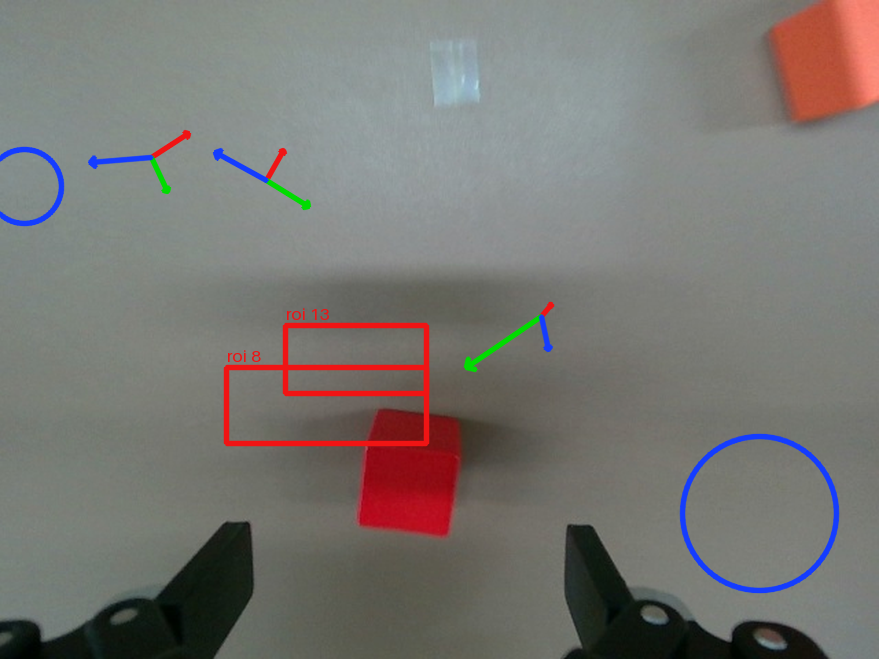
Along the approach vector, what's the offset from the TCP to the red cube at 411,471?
4.4 in
